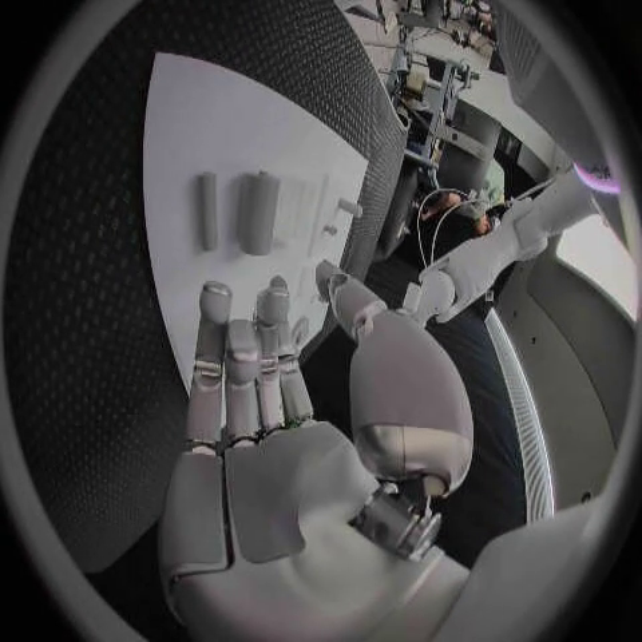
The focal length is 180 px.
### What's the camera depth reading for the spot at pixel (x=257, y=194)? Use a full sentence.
Measured from the camera, the spot at pixel (x=257, y=194) is 127 mm away.

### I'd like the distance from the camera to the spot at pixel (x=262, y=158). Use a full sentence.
From the viewpoint of this photo, the spot at pixel (x=262, y=158) is 136 mm away.

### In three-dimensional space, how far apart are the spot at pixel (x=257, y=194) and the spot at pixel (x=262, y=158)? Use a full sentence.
Going straight from the spot at pixel (x=257, y=194) to the spot at pixel (x=262, y=158) covers 40 mm.

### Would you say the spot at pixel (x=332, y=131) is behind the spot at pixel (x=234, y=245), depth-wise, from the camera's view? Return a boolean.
True

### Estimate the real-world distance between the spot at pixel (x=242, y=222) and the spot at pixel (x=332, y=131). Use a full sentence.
The 3D distance between the spot at pixel (x=242, y=222) and the spot at pixel (x=332, y=131) comes to 166 mm.

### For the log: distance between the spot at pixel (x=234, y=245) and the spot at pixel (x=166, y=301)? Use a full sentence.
The Euclidean distance from the spot at pixel (x=234, y=245) to the spot at pixel (x=166, y=301) measures 76 mm.

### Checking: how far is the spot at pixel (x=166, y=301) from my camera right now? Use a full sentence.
The spot at pixel (x=166, y=301) is at a depth of 117 mm.

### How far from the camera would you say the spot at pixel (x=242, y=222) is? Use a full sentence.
Along the camera's viewing axis, the spot at pixel (x=242, y=222) is 145 mm out.

